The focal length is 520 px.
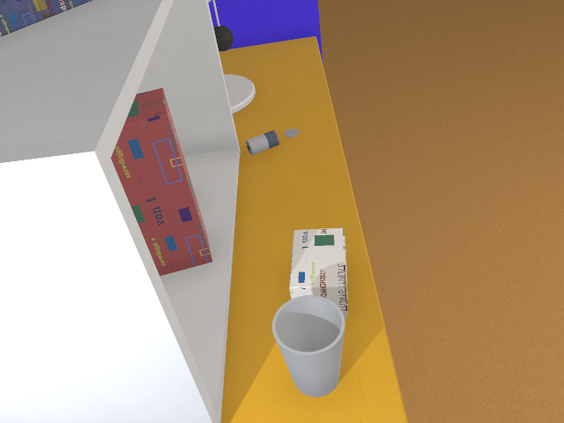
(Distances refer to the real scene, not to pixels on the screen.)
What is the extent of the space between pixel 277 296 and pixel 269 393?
4.93 inches

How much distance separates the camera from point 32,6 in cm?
45.2

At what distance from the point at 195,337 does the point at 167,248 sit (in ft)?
0.380

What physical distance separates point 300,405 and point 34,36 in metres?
0.415

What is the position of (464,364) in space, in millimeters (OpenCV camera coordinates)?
(462, 387, 1331)

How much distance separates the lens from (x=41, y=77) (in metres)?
0.363

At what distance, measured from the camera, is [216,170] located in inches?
31.62

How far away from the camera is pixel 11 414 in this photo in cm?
45.6

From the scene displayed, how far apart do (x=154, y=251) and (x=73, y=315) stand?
25.3 cm

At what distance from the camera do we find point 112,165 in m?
0.299

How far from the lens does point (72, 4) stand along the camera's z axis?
1.562 feet

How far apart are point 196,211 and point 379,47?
2.435 meters

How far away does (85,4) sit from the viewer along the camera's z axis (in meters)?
0.481

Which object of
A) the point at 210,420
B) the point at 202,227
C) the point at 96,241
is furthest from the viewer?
the point at 202,227

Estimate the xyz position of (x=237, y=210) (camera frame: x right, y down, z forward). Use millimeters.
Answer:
(-65, -2, 748)

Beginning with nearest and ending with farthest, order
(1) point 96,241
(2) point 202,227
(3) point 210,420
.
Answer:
(1) point 96,241 → (3) point 210,420 → (2) point 202,227

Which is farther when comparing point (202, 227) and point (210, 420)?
point (202, 227)

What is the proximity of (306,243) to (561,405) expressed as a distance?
3.181 ft

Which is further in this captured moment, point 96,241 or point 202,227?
point 202,227

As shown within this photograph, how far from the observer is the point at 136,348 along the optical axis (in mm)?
394

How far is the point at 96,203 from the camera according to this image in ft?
0.983

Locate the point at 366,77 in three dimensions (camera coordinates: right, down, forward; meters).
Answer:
(0.409, -0.650, 2.544)
